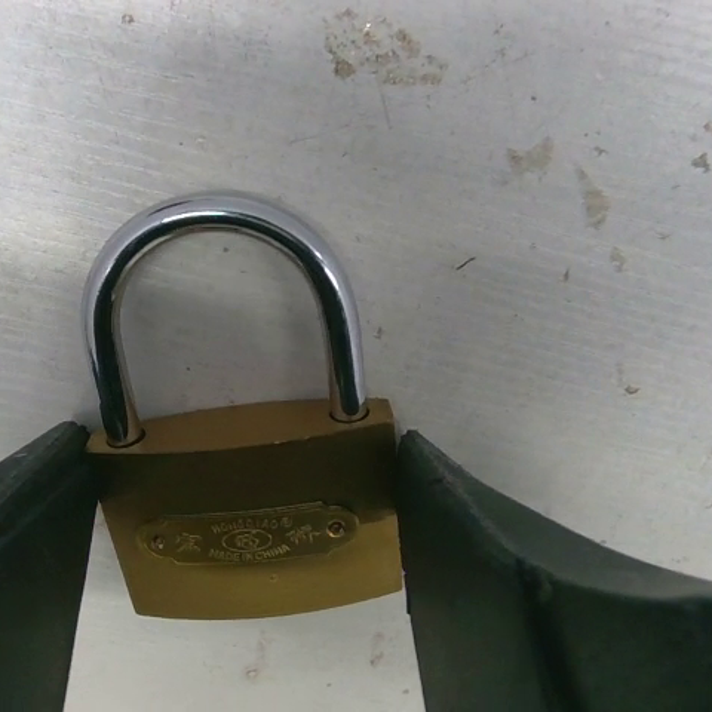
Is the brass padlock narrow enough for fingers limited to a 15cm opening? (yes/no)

yes

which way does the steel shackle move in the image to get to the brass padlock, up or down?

down

